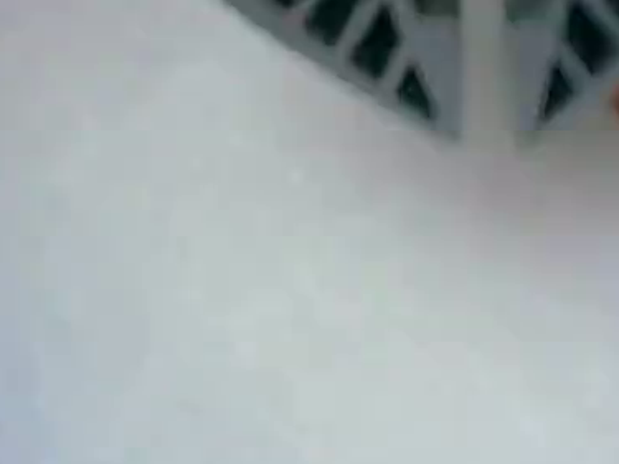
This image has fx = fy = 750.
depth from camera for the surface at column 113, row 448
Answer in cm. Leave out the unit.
14.6
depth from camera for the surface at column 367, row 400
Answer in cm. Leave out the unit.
14.4
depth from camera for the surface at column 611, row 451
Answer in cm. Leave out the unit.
14.8
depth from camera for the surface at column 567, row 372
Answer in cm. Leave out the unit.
14.3
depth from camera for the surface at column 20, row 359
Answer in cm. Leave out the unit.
14.0
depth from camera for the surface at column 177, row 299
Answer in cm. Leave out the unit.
13.7
